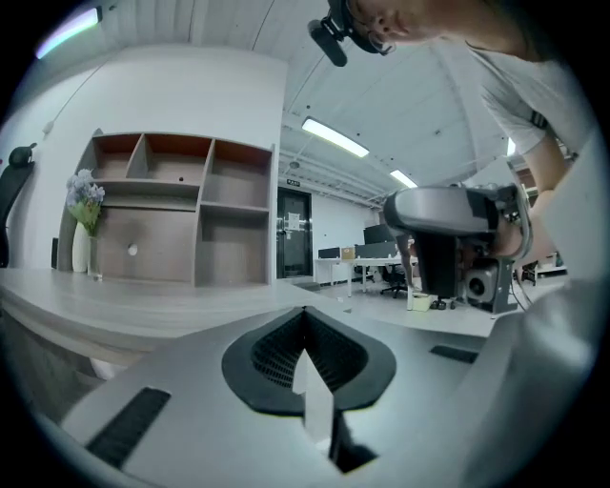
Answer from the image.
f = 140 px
the point at <365, 189> distance to camera ... 11.6 ft
the point at <337, 146> vs the point at <311, 191> closest ... The point at <337, 146>
the point at <347, 253> depth from viewpoint ... 8.7 ft
